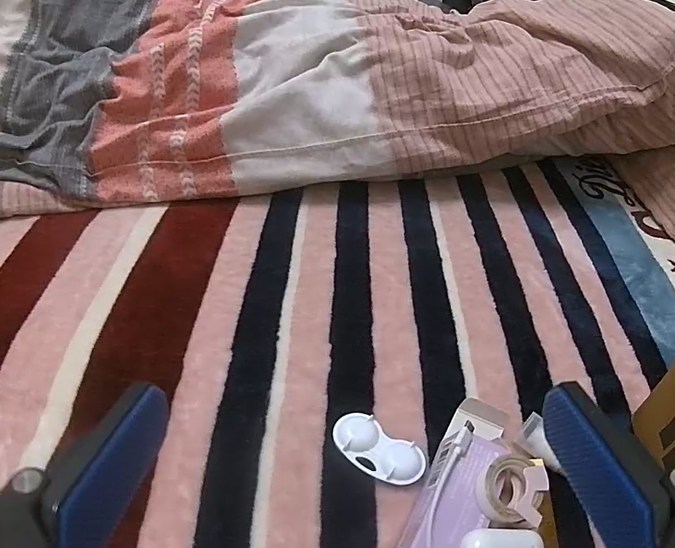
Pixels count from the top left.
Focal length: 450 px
[request] Give me the range from the camera to the bed at [286, 316].
A: 346 mm B: 571 mm
[reply] A
[request] Which of the two, point [433, 27] or the tape at [511, 487], is further from the camera?
A: point [433, 27] B: the tape at [511, 487]
[reply] A
[request] Estimate the camera's range to point [488, 363].
A: 321 mm B: 160 mm
[reply] A
[request] Guess how far point [120, 255] is from the lens.
A: 380 mm B: 616 mm
[reply] A
